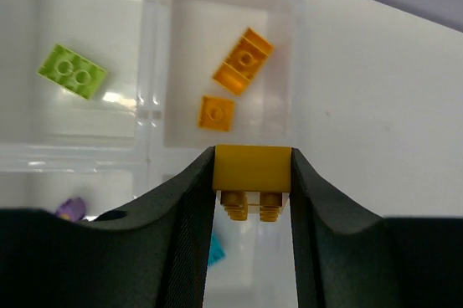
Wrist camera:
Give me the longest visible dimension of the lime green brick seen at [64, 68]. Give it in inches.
1.9 inches end to end.
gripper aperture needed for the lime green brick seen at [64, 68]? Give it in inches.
My estimate is 1.2 inches.
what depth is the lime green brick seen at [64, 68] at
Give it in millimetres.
It's about 282 millimetres away.
